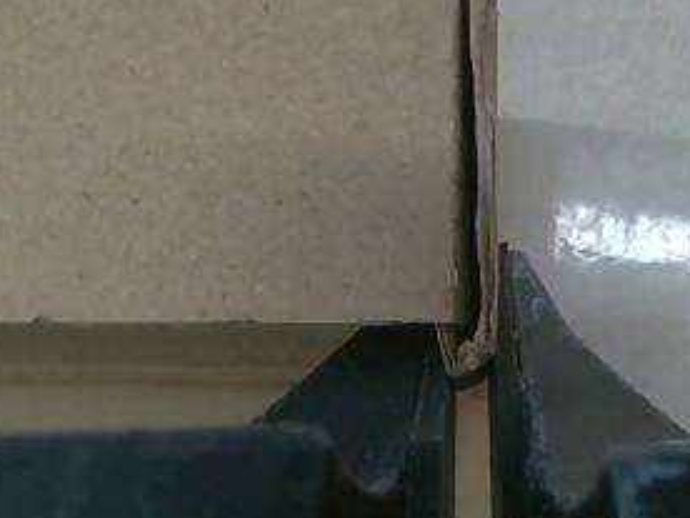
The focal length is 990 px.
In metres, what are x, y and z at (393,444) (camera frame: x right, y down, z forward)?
(0.004, 0.014, 0.078)

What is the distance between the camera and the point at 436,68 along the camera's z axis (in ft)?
0.312

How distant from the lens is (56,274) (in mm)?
97

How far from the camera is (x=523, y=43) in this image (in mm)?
185

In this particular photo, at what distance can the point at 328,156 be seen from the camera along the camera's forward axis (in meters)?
0.095

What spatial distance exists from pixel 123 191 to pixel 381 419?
0.034 m

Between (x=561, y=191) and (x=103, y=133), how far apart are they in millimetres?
104

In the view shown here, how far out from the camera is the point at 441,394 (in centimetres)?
9.2

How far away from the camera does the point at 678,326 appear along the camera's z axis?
0.573 feet

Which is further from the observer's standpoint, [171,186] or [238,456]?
[171,186]

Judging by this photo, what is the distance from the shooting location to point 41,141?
0.326ft

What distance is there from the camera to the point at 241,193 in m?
0.096

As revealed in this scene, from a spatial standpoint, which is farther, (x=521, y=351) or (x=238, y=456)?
(x=521, y=351)

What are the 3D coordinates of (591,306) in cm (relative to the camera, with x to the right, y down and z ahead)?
(4.5, 0.9, 17.9)

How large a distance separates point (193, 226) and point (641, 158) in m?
0.108

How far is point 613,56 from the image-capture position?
18.1 centimetres

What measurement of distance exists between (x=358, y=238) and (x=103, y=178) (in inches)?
1.00

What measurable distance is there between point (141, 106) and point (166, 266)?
1.6cm

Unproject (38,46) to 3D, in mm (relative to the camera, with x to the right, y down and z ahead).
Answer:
(-30, -21, 101)

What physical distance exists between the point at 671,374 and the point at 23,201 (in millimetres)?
120
